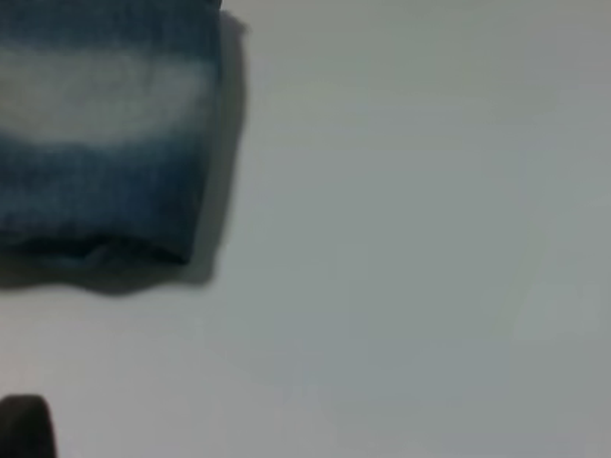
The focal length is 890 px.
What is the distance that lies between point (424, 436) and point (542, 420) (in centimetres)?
5.6

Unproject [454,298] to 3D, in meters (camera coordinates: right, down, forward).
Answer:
(0.077, 0.036, 0.460)

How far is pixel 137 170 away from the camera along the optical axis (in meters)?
0.476

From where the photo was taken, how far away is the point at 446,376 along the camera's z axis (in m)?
0.429

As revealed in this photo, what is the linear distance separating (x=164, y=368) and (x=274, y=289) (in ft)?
0.226

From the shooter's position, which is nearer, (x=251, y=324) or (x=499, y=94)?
(x=251, y=324)

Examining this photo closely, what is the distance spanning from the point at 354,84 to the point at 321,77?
22mm

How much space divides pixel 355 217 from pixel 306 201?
30 millimetres

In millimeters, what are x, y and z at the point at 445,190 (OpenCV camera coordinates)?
(80, -22, 509)

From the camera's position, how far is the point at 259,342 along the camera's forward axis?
0.443 m

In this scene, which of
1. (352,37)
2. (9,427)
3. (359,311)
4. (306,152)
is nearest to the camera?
(9,427)

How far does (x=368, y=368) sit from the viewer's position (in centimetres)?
43.2

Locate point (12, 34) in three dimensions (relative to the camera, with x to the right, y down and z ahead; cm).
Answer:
(-18.1, -12.1, 57.6)

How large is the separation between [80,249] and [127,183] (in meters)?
0.041

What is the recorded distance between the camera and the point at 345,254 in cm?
47.9

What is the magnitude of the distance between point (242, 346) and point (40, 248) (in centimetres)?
11.1

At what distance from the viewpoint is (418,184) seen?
51.2 centimetres

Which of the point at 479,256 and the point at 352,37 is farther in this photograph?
the point at 352,37

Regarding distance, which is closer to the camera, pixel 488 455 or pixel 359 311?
pixel 488 455

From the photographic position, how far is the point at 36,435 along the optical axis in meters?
0.107

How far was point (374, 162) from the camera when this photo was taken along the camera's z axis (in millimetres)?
523

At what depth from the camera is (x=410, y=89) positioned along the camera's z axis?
567mm

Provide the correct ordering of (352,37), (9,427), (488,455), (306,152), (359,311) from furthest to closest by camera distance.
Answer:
(352,37)
(306,152)
(359,311)
(488,455)
(9,427)
